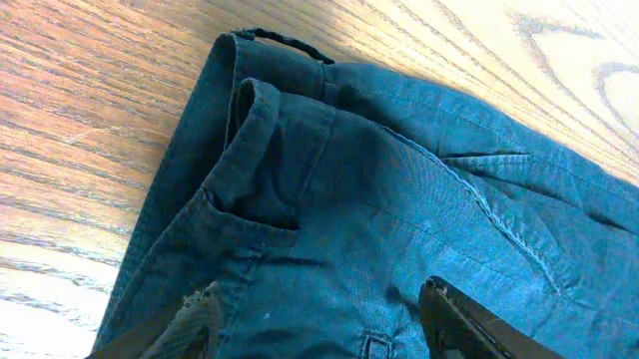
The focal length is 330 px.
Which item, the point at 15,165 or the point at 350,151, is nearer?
the point at 15,165

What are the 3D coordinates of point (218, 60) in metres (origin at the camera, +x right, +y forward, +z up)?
(-0.048, 0.150, 0.056)

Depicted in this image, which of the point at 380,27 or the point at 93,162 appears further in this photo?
the point at 380,27

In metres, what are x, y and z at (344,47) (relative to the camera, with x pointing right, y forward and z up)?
(0.013, 0.183, 0.075)

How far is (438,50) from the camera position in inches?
8.30

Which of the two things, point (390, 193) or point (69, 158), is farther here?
point (390, 193)

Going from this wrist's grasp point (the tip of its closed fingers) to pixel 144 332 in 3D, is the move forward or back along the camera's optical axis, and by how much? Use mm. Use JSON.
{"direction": "back", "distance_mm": 33}

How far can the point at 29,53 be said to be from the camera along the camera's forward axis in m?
0.127

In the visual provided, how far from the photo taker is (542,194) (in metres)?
0.240

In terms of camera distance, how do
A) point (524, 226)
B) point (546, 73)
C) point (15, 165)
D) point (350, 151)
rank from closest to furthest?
point (15, 165)
point (350, 151)
point (524, 226)
point (546, 73)

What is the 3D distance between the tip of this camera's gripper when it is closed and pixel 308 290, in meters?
0.069

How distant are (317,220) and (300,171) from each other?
1.10 inches

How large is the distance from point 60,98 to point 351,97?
0.435 ft

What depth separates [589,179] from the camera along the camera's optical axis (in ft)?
0.861

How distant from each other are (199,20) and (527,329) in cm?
28.7

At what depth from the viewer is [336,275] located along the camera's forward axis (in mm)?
168

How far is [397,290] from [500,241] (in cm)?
8.5

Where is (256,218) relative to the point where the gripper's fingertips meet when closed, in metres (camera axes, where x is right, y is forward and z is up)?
(-0.030, 0.057, 0.016)

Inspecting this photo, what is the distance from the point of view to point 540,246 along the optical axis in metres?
0.228

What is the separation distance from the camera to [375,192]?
0.179 m

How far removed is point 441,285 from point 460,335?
0.015 meters

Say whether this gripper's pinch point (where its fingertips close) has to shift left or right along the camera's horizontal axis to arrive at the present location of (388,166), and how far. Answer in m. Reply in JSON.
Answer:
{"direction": "right", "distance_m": 0.038}

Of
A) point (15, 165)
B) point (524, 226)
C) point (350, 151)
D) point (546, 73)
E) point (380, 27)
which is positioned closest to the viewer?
point (15, 165)

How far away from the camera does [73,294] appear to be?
128 mm

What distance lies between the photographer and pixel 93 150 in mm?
133

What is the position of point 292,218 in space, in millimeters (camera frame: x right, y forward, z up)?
(-15, 161, -19)

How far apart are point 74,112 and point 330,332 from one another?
0.506 feet
